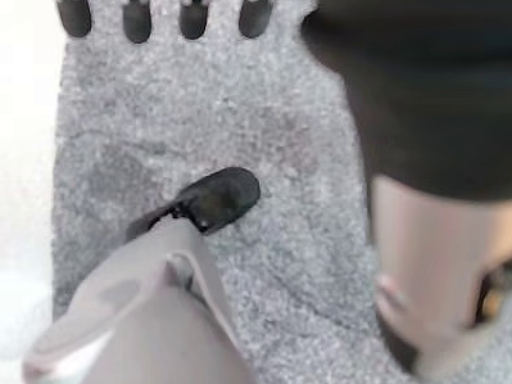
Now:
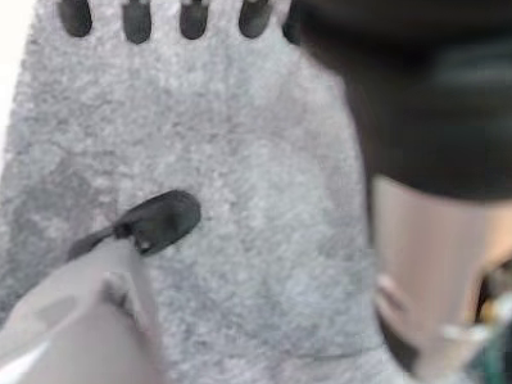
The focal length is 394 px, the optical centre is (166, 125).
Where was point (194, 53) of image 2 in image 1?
hidden
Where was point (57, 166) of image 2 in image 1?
[107, 148]
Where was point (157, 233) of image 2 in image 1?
[215, 211]
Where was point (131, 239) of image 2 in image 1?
[189, 218]
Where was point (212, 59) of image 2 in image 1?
hidden
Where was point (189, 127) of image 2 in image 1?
[240, 102]
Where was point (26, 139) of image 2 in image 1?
[76, 122]
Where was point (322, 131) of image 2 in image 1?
hidden
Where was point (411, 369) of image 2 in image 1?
on the gripper
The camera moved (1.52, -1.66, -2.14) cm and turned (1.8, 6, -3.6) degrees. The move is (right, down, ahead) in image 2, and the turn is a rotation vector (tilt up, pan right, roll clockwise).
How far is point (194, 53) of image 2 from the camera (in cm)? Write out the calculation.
Match in image 1: hidden, so can't triangulate
Depth ≈ 63.5 cm
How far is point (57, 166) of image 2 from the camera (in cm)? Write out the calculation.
Match in image 1: (107, 148)
Lens distortion: small
With the camera's turn undone = (107, 148) rotated by (-1.8, -6, 3.6) degrees = (62, 156)
Shift in y = 156 - 166 = -10 px
Pixels from centre = 156 - 125 = 31 px
Depth = (focal length * move down - pixels from centre * move ahead) / shift = (394 * (-1.66) - 31 * (-2.14)) / (-10) = (-654.04 - (-66.34)) / (-10) = -587.7 / (-10) = 58.8 cm
